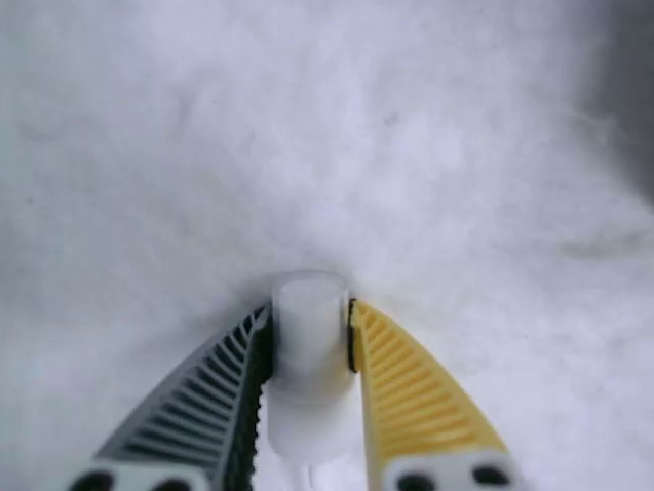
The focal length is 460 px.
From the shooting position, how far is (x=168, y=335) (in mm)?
135

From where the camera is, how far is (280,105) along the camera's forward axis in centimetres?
11.9

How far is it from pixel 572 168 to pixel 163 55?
10.9 cm

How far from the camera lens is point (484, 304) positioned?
0.430 ft

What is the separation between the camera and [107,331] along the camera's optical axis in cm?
13.6

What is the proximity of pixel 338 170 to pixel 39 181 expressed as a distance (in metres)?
0.078

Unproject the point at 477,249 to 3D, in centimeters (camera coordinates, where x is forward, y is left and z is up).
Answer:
(12.7, -4.2, -0.1)

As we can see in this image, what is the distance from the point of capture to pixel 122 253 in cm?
12.7

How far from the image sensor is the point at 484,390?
13.9 centimetres

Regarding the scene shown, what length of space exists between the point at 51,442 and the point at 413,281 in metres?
0.124

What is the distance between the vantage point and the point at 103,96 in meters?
0.118

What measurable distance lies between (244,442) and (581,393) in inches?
4.07

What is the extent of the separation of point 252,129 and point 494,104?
63 millimetres

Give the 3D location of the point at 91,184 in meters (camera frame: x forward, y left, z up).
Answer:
(0.123, 0.062, 0.016)

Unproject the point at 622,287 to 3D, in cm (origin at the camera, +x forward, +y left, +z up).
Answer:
(13.0, -8.3, -1.2)

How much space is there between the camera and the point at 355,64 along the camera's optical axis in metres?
0.117

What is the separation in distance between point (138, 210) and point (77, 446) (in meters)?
0.082

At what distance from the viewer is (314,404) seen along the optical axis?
12.2 cm
